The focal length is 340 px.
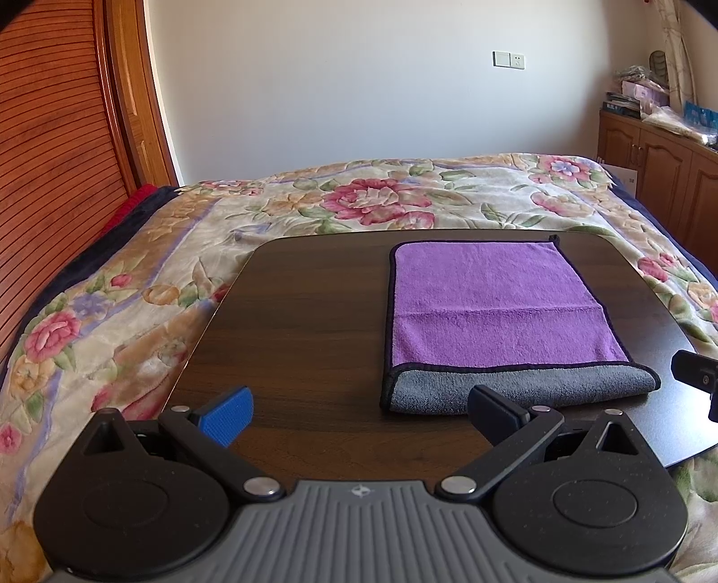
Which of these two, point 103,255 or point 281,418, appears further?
point 103,255

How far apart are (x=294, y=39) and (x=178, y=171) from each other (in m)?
1.024

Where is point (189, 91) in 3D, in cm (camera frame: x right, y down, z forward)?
(-97.3, -123.5, 139.2)

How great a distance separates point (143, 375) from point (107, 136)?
0.769m

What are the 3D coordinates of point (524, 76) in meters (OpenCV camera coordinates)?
(0.843, -1.218, 1.263)

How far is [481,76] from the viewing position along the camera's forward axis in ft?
4.295

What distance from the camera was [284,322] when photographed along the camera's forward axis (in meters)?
0.409

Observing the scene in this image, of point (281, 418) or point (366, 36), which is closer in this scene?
point (281, 418)

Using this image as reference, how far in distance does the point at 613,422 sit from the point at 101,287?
71.0cm

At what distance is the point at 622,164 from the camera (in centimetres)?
121.8

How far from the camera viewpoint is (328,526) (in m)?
0.050

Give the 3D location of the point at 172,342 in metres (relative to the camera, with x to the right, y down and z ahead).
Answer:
(-0.269, 0.045, 0.419)

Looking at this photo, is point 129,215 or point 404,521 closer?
point 404,521

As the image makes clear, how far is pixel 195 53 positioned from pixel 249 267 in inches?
66.48

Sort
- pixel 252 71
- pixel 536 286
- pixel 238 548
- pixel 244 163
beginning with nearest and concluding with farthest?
pixel 238 548 < pixel 536 286 < pixel 252 71 < pixel 244 163

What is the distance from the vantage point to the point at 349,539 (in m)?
0.047

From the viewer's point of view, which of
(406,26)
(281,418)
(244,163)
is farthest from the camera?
(244,163)

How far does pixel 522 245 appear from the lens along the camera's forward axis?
1.618ft

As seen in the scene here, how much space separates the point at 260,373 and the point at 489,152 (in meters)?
1.709

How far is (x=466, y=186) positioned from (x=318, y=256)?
1.606 feet

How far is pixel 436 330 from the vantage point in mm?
364

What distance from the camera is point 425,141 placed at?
1.560 metres

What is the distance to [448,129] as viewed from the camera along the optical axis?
1.510 meters
